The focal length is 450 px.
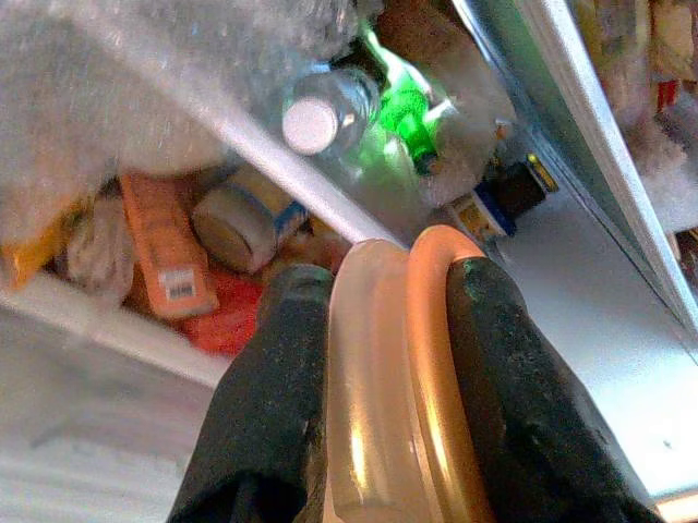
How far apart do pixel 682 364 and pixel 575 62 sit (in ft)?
1.25

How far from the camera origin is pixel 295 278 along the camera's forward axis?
0.09m

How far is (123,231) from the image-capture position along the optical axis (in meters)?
0.34

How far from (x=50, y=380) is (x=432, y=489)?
44.3cm

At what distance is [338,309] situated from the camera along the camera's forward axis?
8.4cm

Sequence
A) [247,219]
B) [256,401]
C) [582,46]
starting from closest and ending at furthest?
[256,401] < [582,46] < [247,219]

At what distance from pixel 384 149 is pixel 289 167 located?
279 millimetres

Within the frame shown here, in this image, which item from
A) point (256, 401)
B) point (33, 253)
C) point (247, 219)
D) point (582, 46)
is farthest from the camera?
point (247, 219)

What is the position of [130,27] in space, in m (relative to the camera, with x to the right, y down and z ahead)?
(-0.075, -0.078, 0.150)

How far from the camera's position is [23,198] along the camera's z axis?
0.853ft

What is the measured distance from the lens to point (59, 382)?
15.69 inches

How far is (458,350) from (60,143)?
0.817 ft

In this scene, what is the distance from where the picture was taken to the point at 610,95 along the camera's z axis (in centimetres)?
24.0

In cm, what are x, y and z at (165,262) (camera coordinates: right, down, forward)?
(-14.9, 0.2, 35.7)

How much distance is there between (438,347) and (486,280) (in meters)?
0.02

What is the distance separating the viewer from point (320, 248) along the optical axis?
446mm

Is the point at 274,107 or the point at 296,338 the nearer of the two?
the point at 296,338

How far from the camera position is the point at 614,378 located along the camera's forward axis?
1.542 ft

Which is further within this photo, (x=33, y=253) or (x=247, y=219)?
(x=247, y=219)

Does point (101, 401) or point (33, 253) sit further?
point (101, 401)

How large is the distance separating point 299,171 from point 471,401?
0.673ft

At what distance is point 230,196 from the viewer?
1.254ft

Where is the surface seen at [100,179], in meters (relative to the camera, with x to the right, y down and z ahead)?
(-0.174, -0.056, 0.309)
